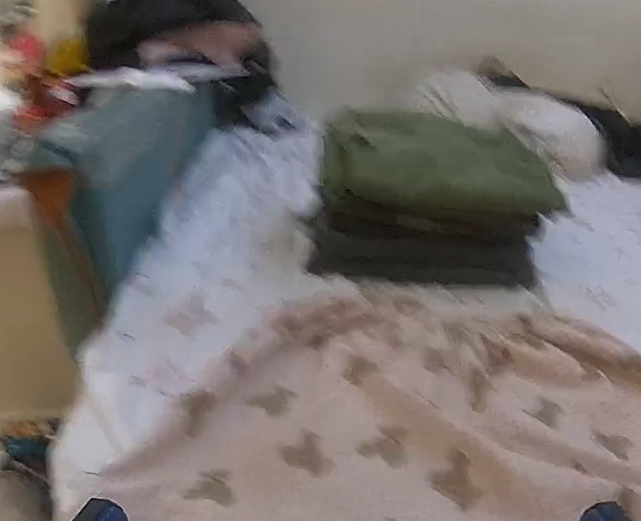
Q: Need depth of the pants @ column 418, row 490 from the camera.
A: It's 355 mm away.
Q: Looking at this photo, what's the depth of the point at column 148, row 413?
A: It's about 420 mm away.
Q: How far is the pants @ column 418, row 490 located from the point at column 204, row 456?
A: I get 165 mm.
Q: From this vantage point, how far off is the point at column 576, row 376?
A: It's 463 mm away.
